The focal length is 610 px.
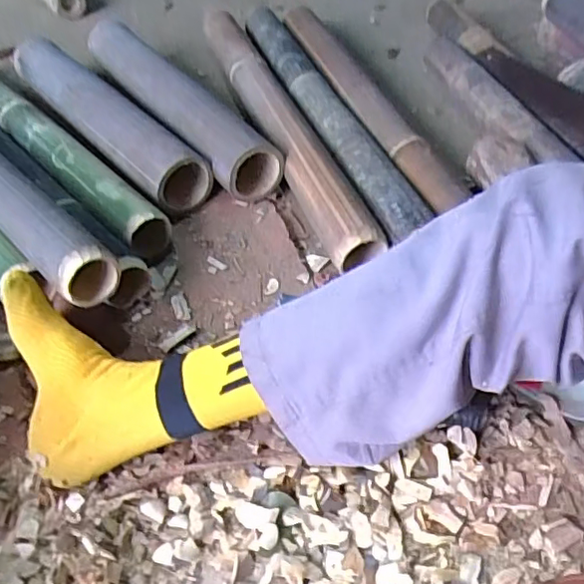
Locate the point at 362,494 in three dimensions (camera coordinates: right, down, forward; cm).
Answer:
(5.7, 16.6, 49.5)

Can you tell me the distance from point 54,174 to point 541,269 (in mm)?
601

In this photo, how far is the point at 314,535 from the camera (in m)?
0.475

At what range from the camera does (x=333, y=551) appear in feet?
1.513

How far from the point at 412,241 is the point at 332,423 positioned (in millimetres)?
148

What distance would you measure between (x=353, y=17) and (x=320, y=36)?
0.662ft

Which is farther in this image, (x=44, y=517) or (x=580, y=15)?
(x=580, y=15)

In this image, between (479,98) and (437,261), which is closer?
(437,261)

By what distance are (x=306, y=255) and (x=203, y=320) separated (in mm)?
145

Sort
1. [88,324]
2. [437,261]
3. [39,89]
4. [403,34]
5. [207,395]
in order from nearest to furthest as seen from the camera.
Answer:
1. [437,261]
2. [207,395]
3. [88,324]
4. [39,89]
5. [403,34]

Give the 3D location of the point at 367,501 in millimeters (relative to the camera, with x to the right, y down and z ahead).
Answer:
(61, 171, 492)

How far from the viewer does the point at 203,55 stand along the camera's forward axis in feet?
3.345

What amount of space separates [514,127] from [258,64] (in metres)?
0.387

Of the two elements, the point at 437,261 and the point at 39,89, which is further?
the point at 39,89

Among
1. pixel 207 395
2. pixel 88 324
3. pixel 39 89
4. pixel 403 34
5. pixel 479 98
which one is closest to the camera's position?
pixel 207 395

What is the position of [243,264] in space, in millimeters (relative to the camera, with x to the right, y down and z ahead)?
(-54, -31, 680)

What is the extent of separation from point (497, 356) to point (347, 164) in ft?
1.232

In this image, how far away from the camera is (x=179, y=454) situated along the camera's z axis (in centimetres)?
52.0

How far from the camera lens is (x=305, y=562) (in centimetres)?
46.3

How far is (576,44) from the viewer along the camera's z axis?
0.839m

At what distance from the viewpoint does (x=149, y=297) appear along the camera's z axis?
25.47 inches

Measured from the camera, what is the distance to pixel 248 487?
0.502 meters

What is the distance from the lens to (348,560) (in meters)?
0.460
